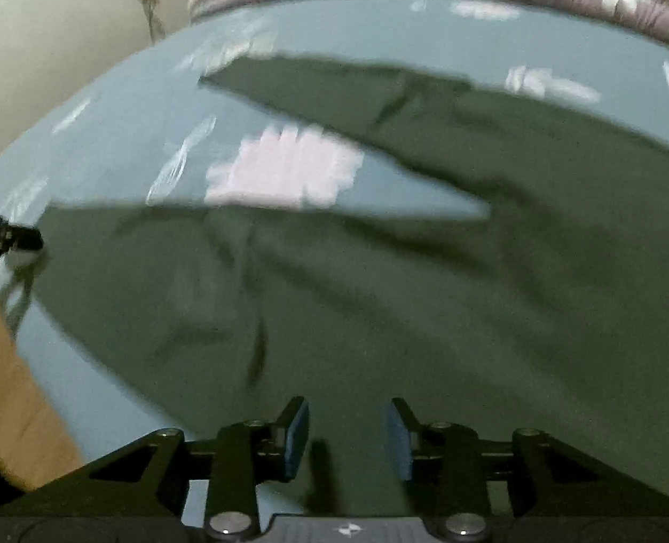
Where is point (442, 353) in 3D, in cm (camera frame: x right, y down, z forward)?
(5.3, 4.0, 18.8)

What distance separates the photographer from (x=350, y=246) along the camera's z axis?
0.244m

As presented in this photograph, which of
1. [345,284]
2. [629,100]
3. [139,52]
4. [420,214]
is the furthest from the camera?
[139,52]

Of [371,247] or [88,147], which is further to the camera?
[88,147]

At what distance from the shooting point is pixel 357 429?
172mm

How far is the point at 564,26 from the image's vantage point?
1.726 ft

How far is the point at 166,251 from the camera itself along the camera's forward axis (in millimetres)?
287

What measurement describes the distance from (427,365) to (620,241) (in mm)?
152

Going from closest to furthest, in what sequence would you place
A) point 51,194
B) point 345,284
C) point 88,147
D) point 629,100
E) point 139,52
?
point 345,284
point 629,100
point 51,194
point 88,147
point 139,52

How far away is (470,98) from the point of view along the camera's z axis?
35.2cm

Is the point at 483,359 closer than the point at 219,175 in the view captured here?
Yes

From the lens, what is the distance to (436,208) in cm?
26.2

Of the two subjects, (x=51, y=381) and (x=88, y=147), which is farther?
(x=88, y=147)

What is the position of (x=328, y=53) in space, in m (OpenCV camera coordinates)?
(-0.012, -0.320, 0.520)

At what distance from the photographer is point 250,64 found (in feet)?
1.766

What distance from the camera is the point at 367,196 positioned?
28.4 centimetres

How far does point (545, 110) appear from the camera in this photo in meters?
0.320

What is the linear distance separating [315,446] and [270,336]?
6.8 centimetres

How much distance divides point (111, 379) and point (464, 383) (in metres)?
0.219

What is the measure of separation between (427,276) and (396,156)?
0.128 metres

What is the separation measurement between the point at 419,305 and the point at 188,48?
903mm

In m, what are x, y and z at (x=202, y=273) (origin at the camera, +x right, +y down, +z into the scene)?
(-0.089, 0.000, 0.260)

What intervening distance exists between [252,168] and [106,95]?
0.682 meters
